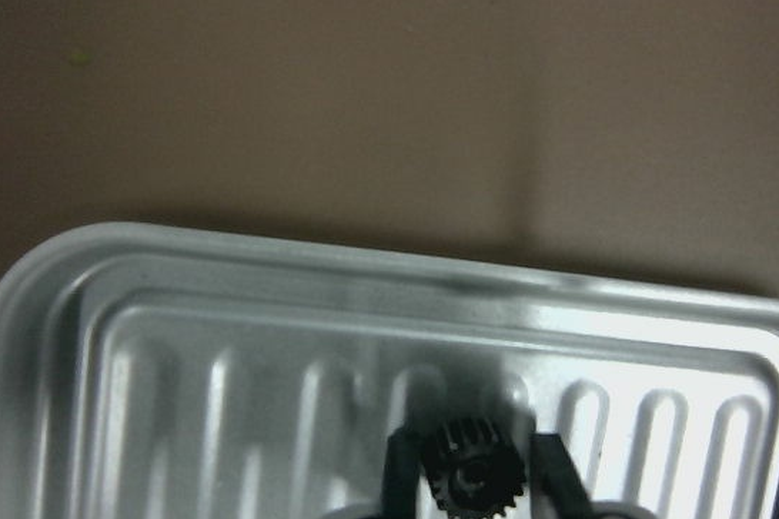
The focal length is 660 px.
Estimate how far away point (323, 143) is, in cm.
14.5
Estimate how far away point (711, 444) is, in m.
0.164
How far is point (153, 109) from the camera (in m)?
0.139
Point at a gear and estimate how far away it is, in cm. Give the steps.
Pixel: (474, 465)
Opposite edges: (429, 484), (519, 456)
Apparent size = sqrt((519 - 429)^2 + (484 - 456)^2) = 94 px
True size ≈ 2.0 cm
Distance = focal length * true size / apparent size = 660 * 2.0 / 94 = 14.0 cm
